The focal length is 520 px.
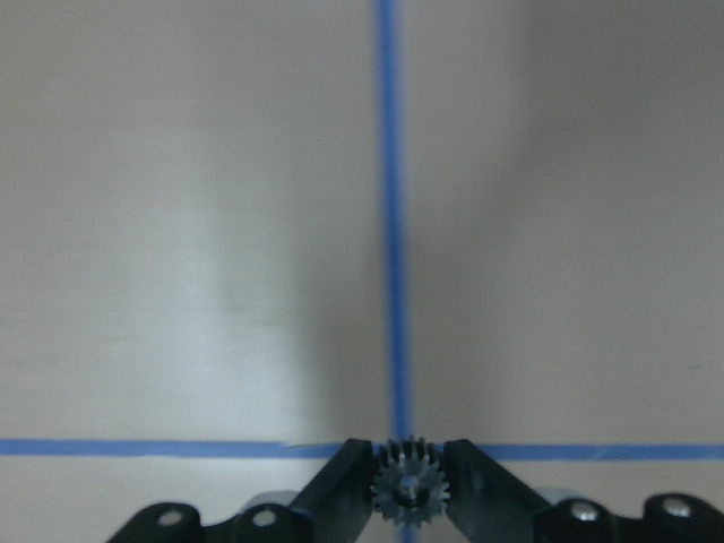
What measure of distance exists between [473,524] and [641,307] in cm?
20.1

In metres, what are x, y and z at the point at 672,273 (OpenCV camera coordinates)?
(0.153, 0.000, 0.261)

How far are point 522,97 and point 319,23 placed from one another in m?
0.10

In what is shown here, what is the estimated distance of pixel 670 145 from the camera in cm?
24.8

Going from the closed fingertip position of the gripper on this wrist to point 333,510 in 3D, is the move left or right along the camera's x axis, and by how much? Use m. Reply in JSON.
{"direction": "left", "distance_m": 0.019}

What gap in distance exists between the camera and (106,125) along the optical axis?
0.25 metres

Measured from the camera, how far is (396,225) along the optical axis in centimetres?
25.9

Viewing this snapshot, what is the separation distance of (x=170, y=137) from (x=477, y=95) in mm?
147

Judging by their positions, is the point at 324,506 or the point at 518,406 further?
the point at 518,406

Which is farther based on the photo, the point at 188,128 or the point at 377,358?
the point at 377,358

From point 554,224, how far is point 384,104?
10.1 cm

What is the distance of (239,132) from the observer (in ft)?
0.82

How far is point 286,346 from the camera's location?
0.894 ft

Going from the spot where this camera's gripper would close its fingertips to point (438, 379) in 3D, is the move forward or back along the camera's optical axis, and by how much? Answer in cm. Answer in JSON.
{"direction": "forward", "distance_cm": 11.5}

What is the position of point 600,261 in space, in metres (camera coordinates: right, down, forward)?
(0.117, -0.006, 0.261)

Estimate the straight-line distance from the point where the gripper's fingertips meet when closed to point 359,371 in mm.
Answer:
116

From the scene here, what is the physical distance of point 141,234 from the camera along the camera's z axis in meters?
0.26

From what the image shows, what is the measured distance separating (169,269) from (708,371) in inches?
11.13

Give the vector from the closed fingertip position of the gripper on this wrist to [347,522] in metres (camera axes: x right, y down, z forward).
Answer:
(-0.016, -0.003, -0.044)

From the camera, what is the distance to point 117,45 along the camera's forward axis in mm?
243

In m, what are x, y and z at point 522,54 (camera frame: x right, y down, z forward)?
(0.072, -0.101, 0.241)

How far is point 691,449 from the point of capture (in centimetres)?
28.1

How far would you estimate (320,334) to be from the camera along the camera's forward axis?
0.888 feet

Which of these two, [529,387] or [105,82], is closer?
[105,82]

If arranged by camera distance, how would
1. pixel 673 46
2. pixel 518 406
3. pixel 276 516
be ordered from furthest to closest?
pixel 518 406, pixel 673 46, pixel 276 516

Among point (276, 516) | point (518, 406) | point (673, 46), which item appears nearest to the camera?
point (276, 516)

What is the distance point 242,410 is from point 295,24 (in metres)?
0.19
